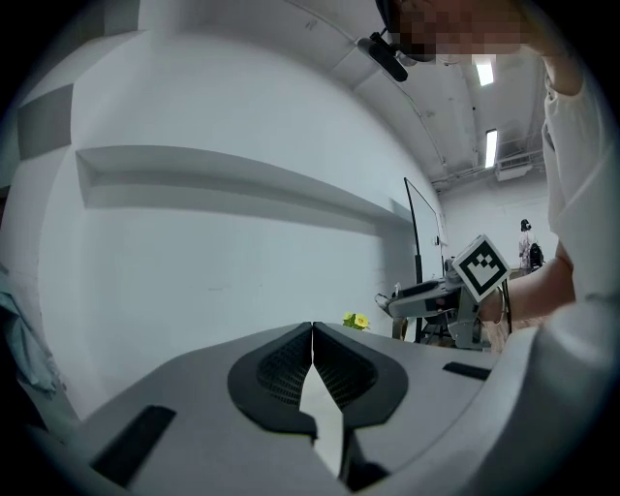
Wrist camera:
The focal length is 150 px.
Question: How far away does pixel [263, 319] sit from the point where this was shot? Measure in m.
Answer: It's 0.548 m away.

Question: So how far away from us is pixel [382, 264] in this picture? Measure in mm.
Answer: That's 1090 mm.

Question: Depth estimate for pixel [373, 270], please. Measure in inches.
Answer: It's 39.7 in away.

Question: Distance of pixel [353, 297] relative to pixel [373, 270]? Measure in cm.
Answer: Just about 28.9 cm.

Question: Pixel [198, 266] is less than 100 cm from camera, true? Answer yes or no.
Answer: yes

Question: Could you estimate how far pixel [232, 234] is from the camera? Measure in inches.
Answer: Depth: 20.8 in.

